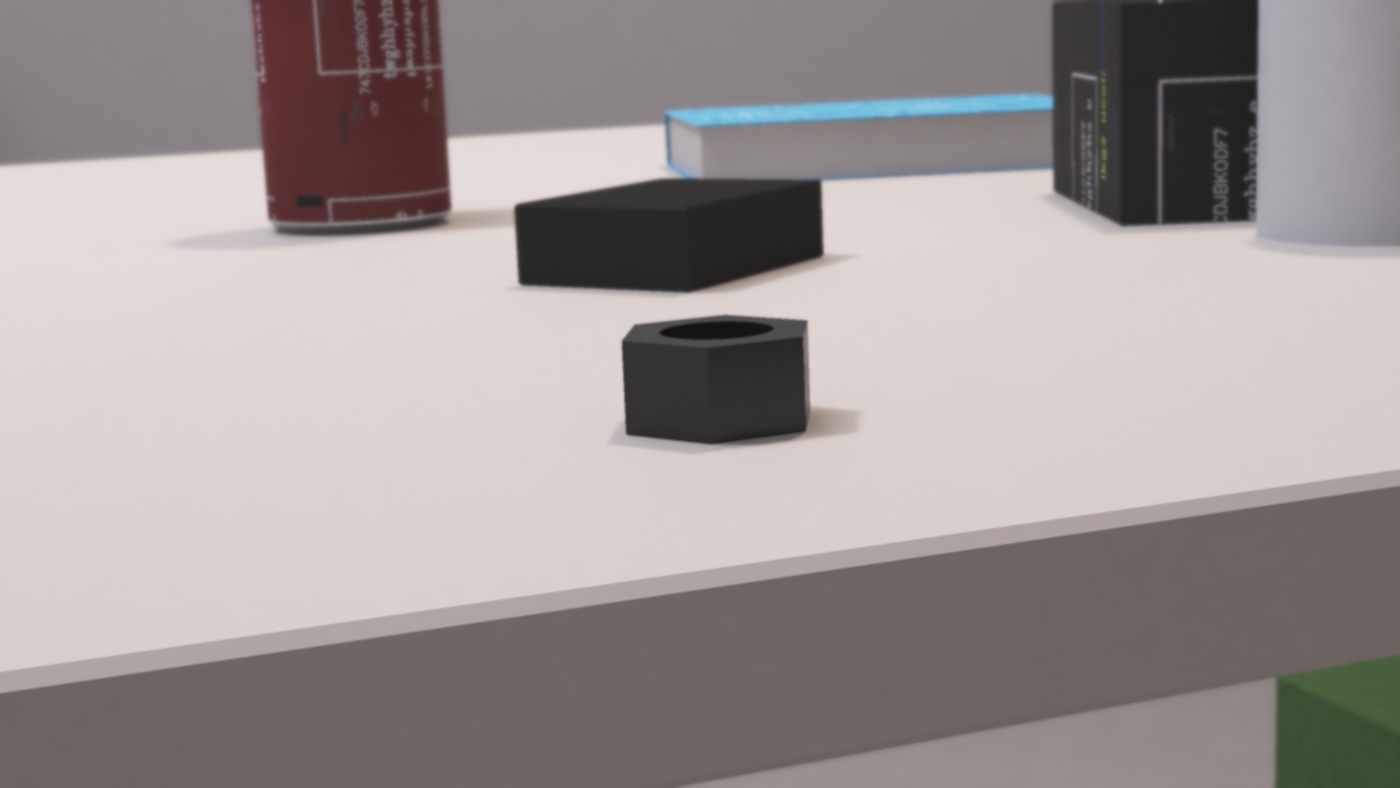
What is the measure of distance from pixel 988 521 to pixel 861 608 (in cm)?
2.5

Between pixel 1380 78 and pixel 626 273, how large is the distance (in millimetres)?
216

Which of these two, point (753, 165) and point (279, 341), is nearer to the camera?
point (279, 341)

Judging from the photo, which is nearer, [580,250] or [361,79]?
[580,250]

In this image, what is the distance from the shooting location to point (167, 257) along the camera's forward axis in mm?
666

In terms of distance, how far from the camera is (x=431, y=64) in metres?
0.72

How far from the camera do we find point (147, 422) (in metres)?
0.39

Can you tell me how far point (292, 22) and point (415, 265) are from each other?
129 mm

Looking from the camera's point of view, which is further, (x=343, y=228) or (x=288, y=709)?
(x=343, y=228)

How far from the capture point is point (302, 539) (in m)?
0.30

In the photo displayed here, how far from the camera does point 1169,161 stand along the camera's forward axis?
0.64 m

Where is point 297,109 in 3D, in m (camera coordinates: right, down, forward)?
(-0.139, -0.098, 0.702)

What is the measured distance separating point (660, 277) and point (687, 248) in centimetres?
1.2

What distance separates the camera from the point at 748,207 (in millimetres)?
558

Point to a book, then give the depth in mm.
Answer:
(863, 139), 849 mm

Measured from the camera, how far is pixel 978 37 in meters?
3.80

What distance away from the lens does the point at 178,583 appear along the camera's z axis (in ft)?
0.91

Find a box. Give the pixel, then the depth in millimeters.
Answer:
(668,233), 534 millimeters

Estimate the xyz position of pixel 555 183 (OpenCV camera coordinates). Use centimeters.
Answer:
(-6.3, -9.2, 88.8)
